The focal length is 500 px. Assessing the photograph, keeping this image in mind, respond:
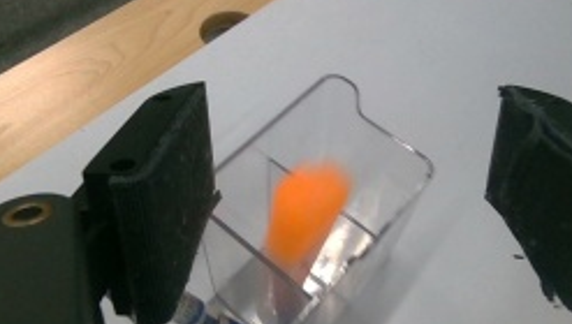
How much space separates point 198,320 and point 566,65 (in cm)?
34.1

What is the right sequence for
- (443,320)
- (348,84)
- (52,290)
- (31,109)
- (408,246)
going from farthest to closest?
(31,109), (408,246), (443,320), (348,84), (52,290)

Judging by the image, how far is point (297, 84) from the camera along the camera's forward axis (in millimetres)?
355

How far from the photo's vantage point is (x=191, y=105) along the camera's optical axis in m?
0.103

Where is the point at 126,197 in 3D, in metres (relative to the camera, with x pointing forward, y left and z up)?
(0.079, 0.024, -0.006)

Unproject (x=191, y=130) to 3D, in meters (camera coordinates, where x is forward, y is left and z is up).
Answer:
(0.101, 0.018, 0.006)

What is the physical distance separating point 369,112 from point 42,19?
122.6 cm

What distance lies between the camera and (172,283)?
9.0 cm

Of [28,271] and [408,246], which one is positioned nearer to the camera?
[28,271]

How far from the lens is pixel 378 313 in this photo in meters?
0.261

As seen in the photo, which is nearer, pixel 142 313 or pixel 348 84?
pixel 142 313

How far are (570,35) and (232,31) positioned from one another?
27.3cm

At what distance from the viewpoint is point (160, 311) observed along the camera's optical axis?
90mm

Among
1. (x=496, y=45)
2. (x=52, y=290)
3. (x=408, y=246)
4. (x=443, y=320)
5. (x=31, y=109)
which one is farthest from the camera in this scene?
(x=496, y=45)

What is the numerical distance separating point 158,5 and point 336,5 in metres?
0.149

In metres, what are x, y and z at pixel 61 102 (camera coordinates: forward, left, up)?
(0.364, 0.157, 0.041)

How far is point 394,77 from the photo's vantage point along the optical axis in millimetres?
362

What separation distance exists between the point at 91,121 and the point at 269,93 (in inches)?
4.58

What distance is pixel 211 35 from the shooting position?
0.420 metres

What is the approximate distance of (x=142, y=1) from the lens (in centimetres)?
43.0

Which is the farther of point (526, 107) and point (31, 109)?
point (31, 109)

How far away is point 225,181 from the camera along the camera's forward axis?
0.211 meters

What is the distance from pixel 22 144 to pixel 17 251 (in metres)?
0.306
